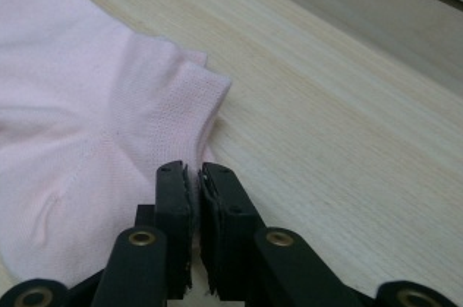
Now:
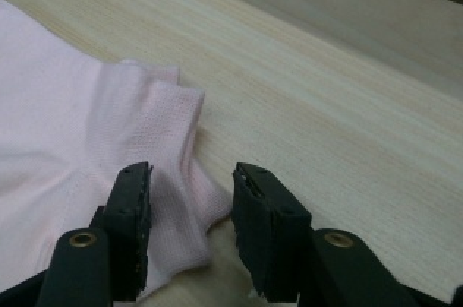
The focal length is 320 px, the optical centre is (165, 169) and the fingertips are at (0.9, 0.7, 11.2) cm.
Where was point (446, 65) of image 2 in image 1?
out of view
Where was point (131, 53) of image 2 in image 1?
[165, 29]
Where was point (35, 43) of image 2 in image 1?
[67, 2]
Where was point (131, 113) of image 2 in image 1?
[157, 88]
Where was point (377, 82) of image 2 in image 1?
[402, 82]
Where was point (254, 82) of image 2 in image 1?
[286, 70]
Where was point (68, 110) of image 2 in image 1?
[91, 70]
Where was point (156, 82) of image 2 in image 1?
[186, 62]
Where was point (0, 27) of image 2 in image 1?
out of view
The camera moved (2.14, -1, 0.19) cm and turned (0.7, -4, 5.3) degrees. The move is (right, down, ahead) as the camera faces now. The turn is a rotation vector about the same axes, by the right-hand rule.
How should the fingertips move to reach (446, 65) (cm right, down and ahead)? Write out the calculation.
Same point in image 1: out of view, so can't triangulate
Depth by eye ≈ 12.1 cm
Right of the camera = (x - centre x) * depth / focal length = (446 - 165) * 12.1 / 320 = 10.6 cm
Down from the camera = (y - centre y) * depth / focal length = (65 - 169) * 12.1 / 320 = -3.9 cm
From the fingertips = (right, down, depth) - fingertips = (10.6, -3.9, 12.1) - (0.9, 0.7, 11.2) = (9.7, -4.6, 0.9) cm
Would the fingertips close on that exact spot? no
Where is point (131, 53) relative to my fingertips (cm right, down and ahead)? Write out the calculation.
Same point in image 1: (165, 29)
Lens distortion: small
With the camera's turn undone = (165, 29) rotated by (-0.7, 4, -5.3) degrees = (175, 33)
Disparity in x = 175 - 131 = 44 px
Pixels from centre = 175 - 165 = 10 px
Depth = (focal length * move right - pixels from centre * move ahead) / disparity = (320 * 2.14 - 10 * 0.19) / 44 = (684.8 - 1.9) / 44 = 682.9 / 44 = 15.5 cm
Right of the camera = (x - centre x) * depth / focal length = (131 - 165) * 15.5 / 320 = -1.6 cm
Down from the camera = (y - centre y) * depth / focal length = (53 - 169) * 15.5 / 320 = -5.6 cm
From the fingertips = (right, down, depth) - fingertips = (-1.6, -5.6, 15.5) - (0.9, 0.7, 11.2) = (-2.5, -6.3, 4.3) cm
Would the fingertips close on that exact spot? no
